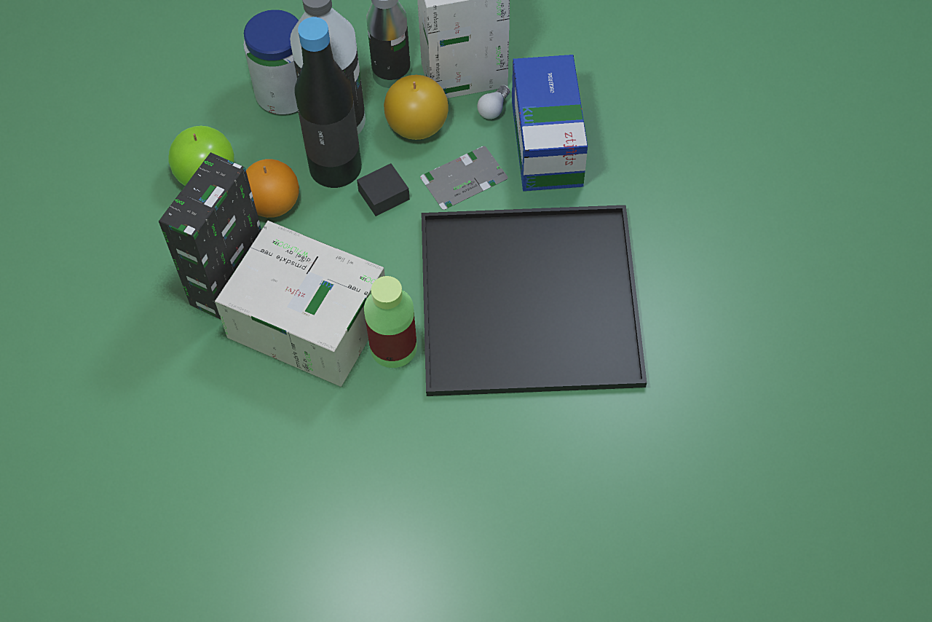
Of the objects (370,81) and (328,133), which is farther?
(370,81)

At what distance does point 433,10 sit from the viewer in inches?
57.00

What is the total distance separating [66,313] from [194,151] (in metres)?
0.22

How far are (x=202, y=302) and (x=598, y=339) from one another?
420mm

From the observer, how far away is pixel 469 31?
149.0 cm

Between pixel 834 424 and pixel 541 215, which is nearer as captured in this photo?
pixel 834 424

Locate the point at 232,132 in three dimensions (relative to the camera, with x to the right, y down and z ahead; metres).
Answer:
(-0.271, -0.207, 1.560)

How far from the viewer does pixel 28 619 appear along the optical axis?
1274 millimetres

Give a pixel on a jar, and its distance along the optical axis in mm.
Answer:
[271,60], 1486 mm

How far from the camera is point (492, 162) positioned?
1533mm

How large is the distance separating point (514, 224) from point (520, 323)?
12.6 cm

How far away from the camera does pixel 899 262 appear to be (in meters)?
1.46

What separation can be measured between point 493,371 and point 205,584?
14.13 inches

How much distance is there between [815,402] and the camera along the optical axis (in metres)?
1.38

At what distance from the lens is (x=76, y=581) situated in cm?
129.2

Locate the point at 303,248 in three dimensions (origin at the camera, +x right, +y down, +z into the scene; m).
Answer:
(-0.168, -0.064, 1.386)

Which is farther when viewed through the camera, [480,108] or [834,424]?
[480,108]

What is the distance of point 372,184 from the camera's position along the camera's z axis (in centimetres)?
149.4
